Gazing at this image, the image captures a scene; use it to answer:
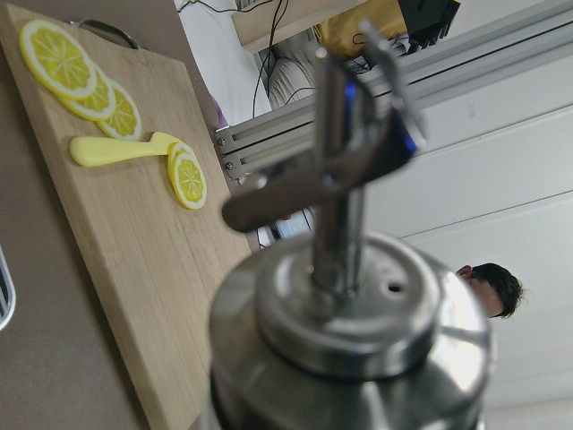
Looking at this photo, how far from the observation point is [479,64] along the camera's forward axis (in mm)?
450

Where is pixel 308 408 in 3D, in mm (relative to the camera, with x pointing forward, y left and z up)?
(117, -6, -55)

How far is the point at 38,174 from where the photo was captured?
0.276m

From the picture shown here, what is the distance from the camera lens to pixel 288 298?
0.134m

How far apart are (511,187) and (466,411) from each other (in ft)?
7.758

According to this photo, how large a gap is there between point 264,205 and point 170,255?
0.258 meters

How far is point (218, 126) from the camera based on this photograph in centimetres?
55.8

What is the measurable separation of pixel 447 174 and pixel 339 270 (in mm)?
2305

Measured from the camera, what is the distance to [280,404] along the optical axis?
0.391 ft

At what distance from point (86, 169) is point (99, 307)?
0.098 meters

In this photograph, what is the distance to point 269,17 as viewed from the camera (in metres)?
1.124

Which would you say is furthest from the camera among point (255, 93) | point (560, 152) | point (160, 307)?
point (560, 152)

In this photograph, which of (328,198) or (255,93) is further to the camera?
(255,93)

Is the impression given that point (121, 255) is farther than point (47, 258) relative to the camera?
Yes

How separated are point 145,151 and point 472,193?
2191mm

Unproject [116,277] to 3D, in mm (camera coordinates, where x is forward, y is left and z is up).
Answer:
(293, 121, -45)

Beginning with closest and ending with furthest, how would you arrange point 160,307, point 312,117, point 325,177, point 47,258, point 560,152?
point 325,177 < point 47,258 < point 160,307 < point 312,117 < point 560,152

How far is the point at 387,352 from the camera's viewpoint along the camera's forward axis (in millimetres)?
119

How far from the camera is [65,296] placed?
0.881 feet

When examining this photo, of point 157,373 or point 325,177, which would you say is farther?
point 157,373

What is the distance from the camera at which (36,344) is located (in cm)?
24.0

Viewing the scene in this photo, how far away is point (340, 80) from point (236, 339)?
0.284 feet

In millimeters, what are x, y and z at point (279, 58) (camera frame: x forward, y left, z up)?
(1522, 29, 570)
